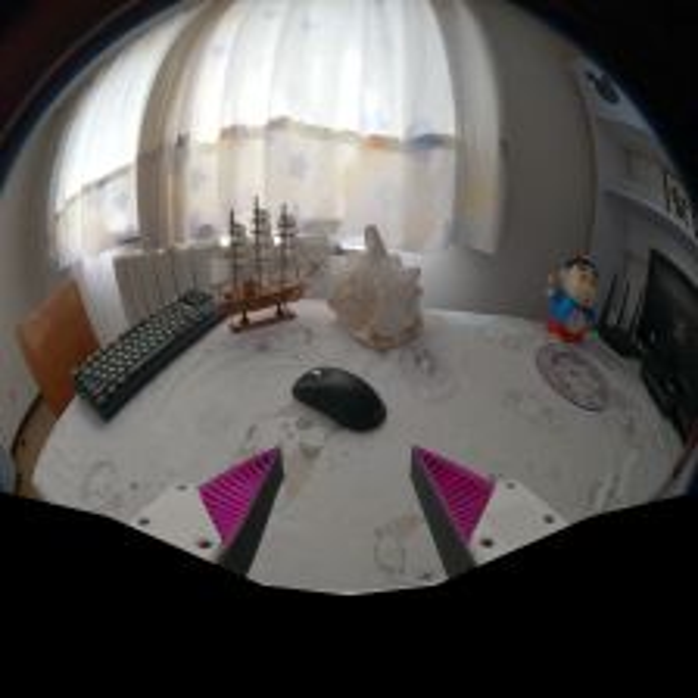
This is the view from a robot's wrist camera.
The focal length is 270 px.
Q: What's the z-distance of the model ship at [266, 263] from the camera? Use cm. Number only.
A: 44.1
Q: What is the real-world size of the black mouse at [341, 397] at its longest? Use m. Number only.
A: 0.116
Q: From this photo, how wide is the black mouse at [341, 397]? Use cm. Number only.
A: 6.1
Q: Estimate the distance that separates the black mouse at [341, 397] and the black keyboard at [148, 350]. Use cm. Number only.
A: 31.7
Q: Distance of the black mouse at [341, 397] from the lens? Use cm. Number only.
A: 31.9
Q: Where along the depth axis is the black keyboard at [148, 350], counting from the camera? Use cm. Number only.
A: 34.7
